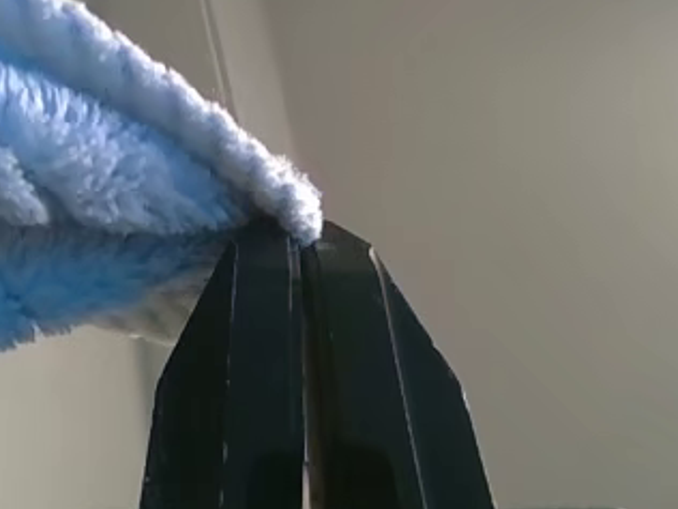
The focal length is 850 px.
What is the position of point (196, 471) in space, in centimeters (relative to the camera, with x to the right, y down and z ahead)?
(-1.4, 2.0, 8.0)

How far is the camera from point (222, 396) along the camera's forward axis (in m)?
0.087

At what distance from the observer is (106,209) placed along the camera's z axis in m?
0.104

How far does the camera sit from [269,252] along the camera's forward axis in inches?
4.41

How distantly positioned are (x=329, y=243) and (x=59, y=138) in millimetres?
40

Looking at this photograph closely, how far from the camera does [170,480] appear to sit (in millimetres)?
80

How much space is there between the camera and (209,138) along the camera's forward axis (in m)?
0.110

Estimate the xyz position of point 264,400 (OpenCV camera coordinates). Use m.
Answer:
(-0.008, 0.015, 0.087)

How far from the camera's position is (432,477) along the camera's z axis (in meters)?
0.082

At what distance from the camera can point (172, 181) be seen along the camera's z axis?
0.358ft

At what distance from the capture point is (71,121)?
0.319ft

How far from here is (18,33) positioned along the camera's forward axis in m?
0.092

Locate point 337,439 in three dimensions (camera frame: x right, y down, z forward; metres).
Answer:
(-0.001, 0.018, 0.087)
